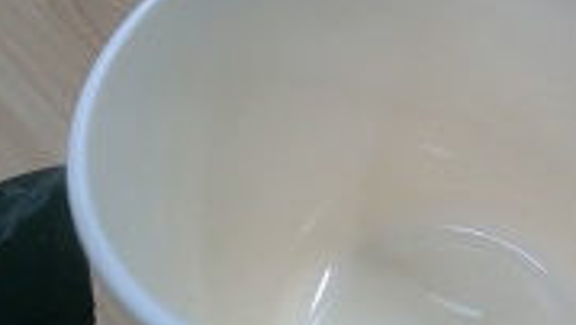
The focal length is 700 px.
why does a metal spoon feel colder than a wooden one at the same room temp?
Metal conducts heat away from your hand faster than wood does.
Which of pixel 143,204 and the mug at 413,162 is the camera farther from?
the mug at 413,162
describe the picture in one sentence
A close-up looking down into a pale cup with a white rim, with a light wood-look surface and something dark at the left edge.
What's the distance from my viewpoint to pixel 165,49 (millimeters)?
~111 mm
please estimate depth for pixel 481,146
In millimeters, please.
~138 mm
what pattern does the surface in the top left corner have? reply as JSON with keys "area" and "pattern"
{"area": "top left corner", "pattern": "wood grain"}
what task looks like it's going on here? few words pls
Unclear, maybe reaching for or inspecting a cup
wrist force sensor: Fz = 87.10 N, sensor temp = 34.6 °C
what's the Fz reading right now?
Fz is reading 87.10 N.
